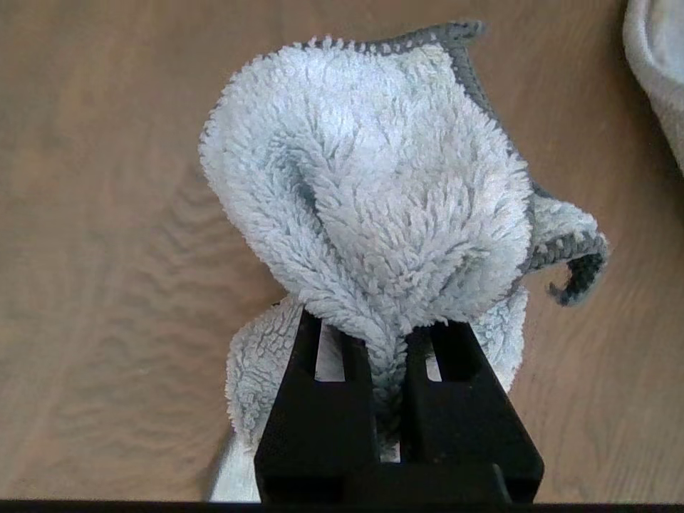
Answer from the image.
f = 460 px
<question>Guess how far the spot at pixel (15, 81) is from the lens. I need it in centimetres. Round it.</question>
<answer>Looks like 19 cm.</answer>
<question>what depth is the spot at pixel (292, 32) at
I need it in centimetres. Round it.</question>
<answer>Its depth is about 22 cm.</answer>
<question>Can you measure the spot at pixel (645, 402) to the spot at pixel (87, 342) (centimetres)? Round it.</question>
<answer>Approximately 33 cm.</answer>
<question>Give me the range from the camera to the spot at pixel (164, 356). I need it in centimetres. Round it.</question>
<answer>21 cm from the camera.</answer>
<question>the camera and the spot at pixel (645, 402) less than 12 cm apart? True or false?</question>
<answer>false</answer>
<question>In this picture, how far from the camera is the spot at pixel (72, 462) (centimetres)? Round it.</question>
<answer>It's 20 cm away.</answer>
